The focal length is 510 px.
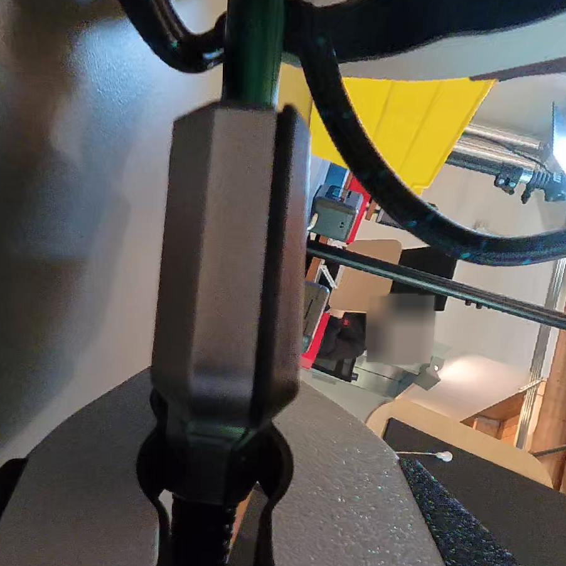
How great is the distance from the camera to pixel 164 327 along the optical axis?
0.060 meters

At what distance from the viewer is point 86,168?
0.112m

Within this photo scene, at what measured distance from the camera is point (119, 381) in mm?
166

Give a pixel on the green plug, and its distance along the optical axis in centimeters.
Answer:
(252, 42), 10.1 centimeters

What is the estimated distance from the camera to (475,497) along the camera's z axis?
529mm

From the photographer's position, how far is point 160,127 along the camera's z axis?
0.481ft

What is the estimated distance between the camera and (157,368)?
0.061m

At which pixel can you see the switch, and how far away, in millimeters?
(226, 257), 60 millimeters

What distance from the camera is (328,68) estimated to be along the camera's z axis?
4.41 inches
